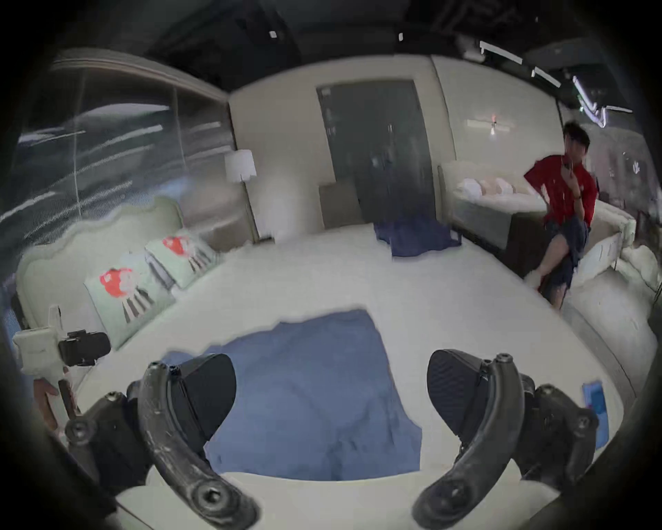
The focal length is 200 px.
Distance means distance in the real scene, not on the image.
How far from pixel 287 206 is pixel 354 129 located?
1.48 metres

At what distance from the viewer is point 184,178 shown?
1487 millimetres

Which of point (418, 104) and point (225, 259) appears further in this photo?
point (418, 104)

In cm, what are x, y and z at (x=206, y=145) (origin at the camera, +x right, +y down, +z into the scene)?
(-153.4, -147.1, 179.6)

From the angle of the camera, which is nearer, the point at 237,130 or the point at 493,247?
the point at 493,247

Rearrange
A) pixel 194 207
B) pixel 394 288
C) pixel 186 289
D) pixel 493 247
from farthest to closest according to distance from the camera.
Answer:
pixel 194 207 → pixel 493 247 → pixel 186 289 → pixel 394 288

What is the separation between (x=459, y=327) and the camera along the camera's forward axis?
353 mm

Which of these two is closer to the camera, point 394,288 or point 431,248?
point 394,288

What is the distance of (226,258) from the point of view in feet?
4.13

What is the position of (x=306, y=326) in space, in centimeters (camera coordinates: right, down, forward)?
(-5.9, 15.0, 46.7)

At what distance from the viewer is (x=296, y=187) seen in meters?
2.65

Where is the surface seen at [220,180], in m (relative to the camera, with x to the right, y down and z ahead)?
(-1.408, -1.078, 2.100)

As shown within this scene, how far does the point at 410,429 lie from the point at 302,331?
0.32 meters

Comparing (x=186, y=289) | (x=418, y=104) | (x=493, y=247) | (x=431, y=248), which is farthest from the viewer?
(x=418, y=104)

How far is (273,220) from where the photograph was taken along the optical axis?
2.82m

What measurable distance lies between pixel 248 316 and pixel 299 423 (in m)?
0.39

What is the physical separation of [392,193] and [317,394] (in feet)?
9.22

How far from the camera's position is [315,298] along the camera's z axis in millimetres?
587

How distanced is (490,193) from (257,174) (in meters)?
3.25

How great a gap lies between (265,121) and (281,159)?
676 mm

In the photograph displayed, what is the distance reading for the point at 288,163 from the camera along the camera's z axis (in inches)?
99.14

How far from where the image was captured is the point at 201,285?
90.3 cm

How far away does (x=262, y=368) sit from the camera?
1.184 ft
